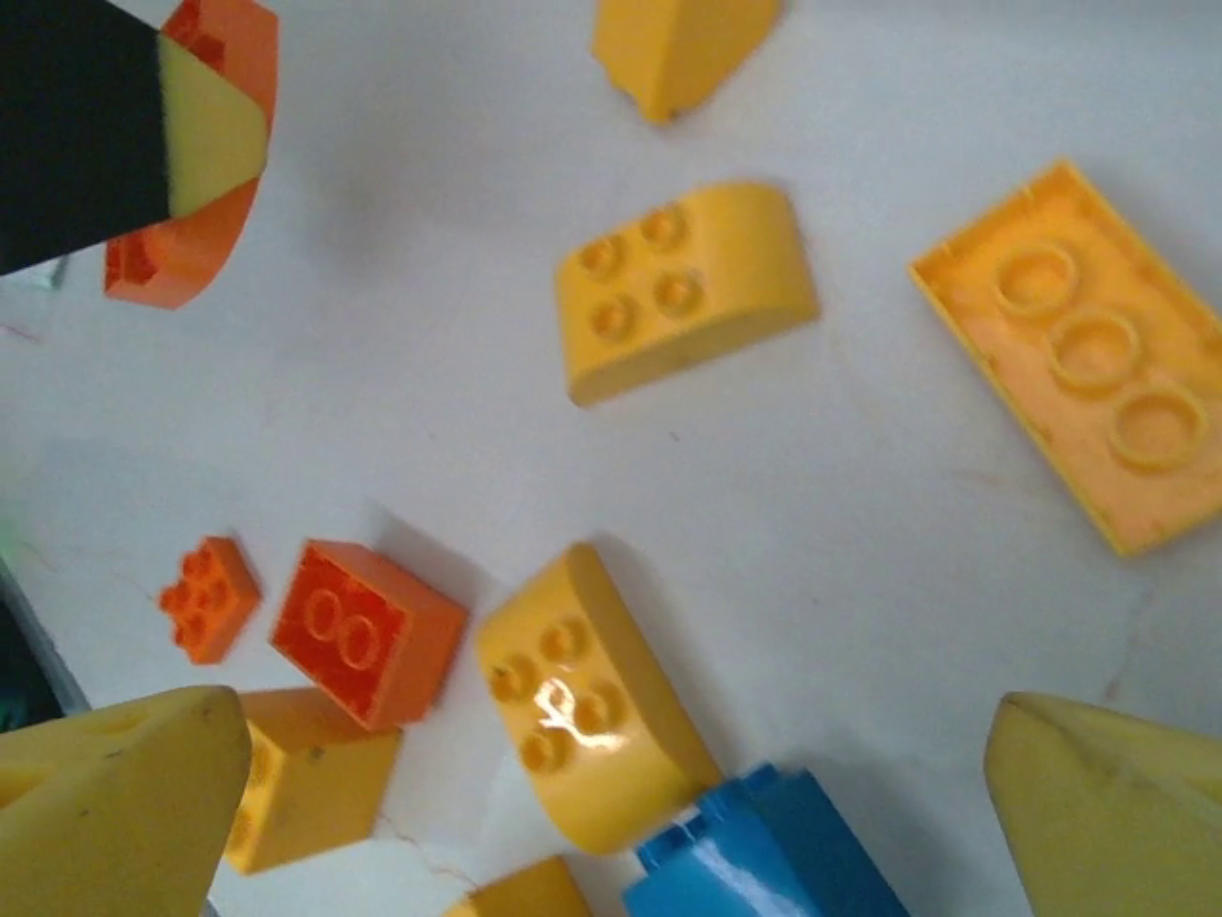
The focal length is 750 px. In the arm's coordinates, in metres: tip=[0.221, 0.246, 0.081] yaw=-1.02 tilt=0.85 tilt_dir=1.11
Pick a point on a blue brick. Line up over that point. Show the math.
Blue brick: pixel (770, 849)
Going straight down, the gripper lands at: (793, 690)
Error right in the image ≈ 0.005 m, ignoring height (the point only appears left of the landing spot because of the viewpoint)
Error up in the image ≈ -0.023 m
Image right, in the arm's axes = (cos(yaw), sin(yaw)) = (cos(-1.02), sin(-1.02)) = (0.523, -0.852)
Image up, in the arm's axes = (-sin(yaw), cos(yaw)) = (0.852, 0.523)
Move = error right × image right + error up × image up = 0.005 × (0.523, -0.852) + (-0.023) × (0.852, 0.523) = (-0.017, -0.016) m
New position = tip + move = (0.221, 0.246) + (-0.017, -0.016) = (0.204, 0.230) m
Length of the move = √((-0.017)² + (-0.016)²) = 0.023 m
Lined up to begin with (within 0.02 m)? 0.023 ≥ 0.02, so no
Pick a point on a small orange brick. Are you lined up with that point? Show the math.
Small orange brick: pixel (214, 597)
Going straight down, the gripper lands at: (793, 690)
Error right in the image ≈ -0.189 m
Error up in the image ≈ 0.021 m
Image right, in the arm's axes = (cos(yaw), sin(yaw)) = (cos(-1.02), sin(-1.02)) = (0.523, -0.852)
Image up, in the arm's axes = (-sin(yaw), cos(yaw)) = (0.852, 0.523)
Move = error right × image right + error up × image up = -0.189 × (0.523, -0.852) + 0.021 × (0.852, 0.523) = (-0.081, 0.172) m
New position = tip + move = (0.221, 0.246) + (-0.081, 0.172) = (0.140, 0.418) m
Length of the move = √((-0.081)² + 0.172²) = 0.190 m
Lined up (within 0.02 m)? 0.190 ≥ 0.02, so no
